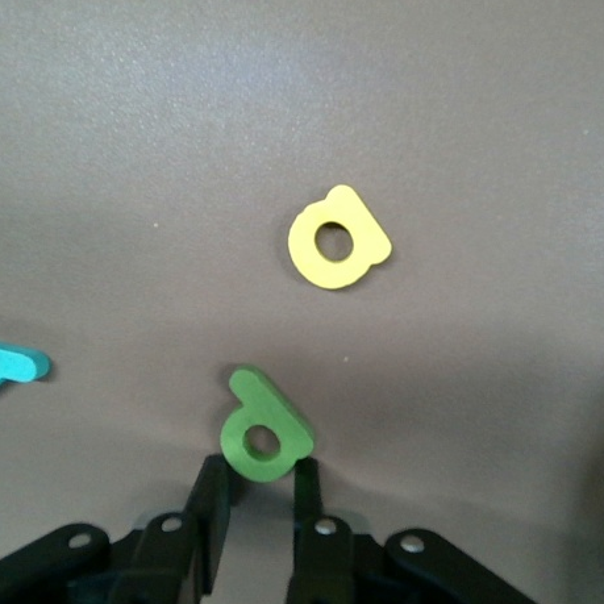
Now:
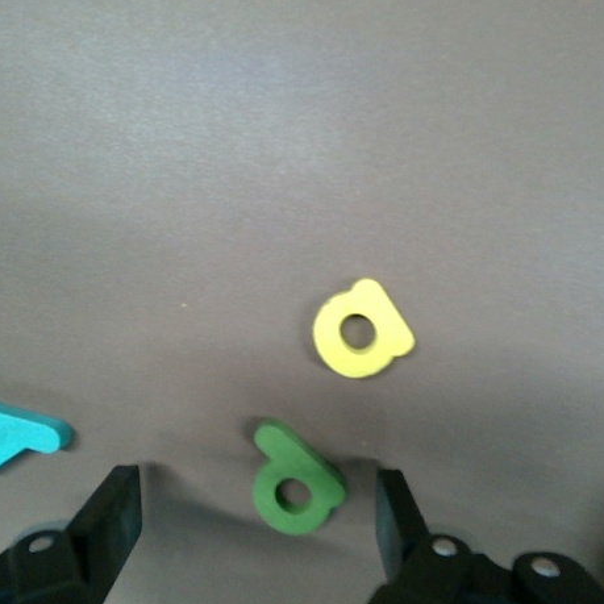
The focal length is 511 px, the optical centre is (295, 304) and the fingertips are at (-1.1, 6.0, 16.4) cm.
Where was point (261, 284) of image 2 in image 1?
[233, 199]
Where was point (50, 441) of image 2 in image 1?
[27, 370]
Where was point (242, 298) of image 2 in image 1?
[215, 214]
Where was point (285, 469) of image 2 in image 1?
[256, 415]
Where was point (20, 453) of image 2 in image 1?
out of view
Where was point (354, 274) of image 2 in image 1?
[330, 183]
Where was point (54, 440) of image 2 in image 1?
[31, 368]
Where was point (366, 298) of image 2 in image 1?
[341, 204]
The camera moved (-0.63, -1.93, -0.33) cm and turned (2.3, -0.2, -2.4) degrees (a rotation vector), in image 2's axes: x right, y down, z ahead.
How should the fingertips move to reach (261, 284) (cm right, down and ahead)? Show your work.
Match in image 1: (233, 199)
Lens distortion: small
Without the rotation = (233, 199) rotated by (-2.3, 0.2, 2.4) degrees = (239, 218)
Disparity in y = 218 - 284 = -66 px
Pixels from centre = 218 - 304 = -86 px
Depth = (focal length * move down - pixels from centre * move ahead) / disparity = (511 * (-1.93) - (-86) * (-0.33)) / (-66) = (-986.23 - 28.38) / (-66) = -1014.61 / (-66) = 15.4 cm
Right of the camera = (x - centre x) * depth / focal length = (261 - 295) * 15.4 / 511 = -1.0 cm
Down from the camera = (y - centre y) * depth / focal length = (284 - 304) * 15.4 / 511 = -0.6 cm
From the fingertips = (right, down, depth) - fingertips = (-1.0, -0.6, 15.4) - (-1.1, 6.0, 16.4) = (0.1, -6.6, -1.0) cm
Is that point where the fingertips would close? no
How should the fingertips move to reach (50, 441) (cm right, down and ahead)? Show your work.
Match in image 1: (27, 370)
Lens distortion: small
Without the rotation = (27, 370) rotated by (-2.3, 0.2, 2.4) degrees = (25, 380)
Disparity in y = 380 - 441 = -61 px
Pixels from centre = 380 - 304 = 76 px
Depth = (focal length * move down - pixels from centre * move ahead) / disparity = (511 * (-1.93) - 76 * (-0.33)) / (-61) = (-986.23 - (-25.08)) / (-61) = -961.15 / (-61) = 15.8 cm
Right of the camera = (x - centre x) * depth / focal length = (50 - 295) * 15.8 / 511 = -7.6 cm
Down from the camera = (y - centre y) * depth / focal length = (441 - 304) * 15.8 / 511 = 4.2 cm
From the fingertips = (right, down, depth) - fingertips = (-7.6, 4.2, 15.8) - (-1.1, 6.0, 16.4) = (-6.5, -1.8, -0.6) cm
Is that point where the fingertips would close? no
